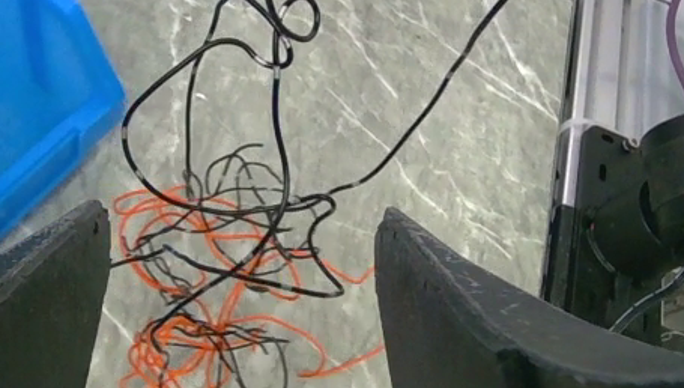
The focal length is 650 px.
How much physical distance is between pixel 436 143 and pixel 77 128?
0.273 m

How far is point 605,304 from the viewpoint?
19.16 inches

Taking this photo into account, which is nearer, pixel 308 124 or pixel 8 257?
pixel 8 257

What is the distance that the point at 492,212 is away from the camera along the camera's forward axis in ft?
1.662

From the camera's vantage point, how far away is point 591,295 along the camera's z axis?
1.605 ft

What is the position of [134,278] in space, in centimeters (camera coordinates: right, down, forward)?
(-13.1, 5.3, 40.3)

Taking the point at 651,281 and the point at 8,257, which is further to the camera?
the point at 651,281

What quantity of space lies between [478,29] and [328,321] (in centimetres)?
30.1

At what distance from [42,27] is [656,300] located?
44.0cm

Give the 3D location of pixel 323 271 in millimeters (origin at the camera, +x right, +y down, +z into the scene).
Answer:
(-14, 51, 445)

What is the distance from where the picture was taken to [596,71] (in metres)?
0.601

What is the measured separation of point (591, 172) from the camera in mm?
540

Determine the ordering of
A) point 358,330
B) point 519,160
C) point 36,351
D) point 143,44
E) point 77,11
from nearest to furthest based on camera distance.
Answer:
point 36,351 < point 77,11 < point 358,330 < point 143,44 < point 519,160

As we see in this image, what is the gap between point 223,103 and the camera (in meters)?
0.474

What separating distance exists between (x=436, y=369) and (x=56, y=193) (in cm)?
36.7

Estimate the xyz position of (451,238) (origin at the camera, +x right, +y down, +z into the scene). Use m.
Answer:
(0.078, 0.031, 0.486)

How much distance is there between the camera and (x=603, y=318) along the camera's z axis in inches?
18.90

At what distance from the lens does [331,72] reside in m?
0.515

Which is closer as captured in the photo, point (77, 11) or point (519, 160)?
point (77, 11)

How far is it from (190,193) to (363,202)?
0.124 m

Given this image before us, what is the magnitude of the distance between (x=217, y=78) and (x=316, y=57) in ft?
0.279

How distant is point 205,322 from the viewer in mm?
406

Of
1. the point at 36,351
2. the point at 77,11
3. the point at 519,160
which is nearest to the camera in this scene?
the point at 36,351
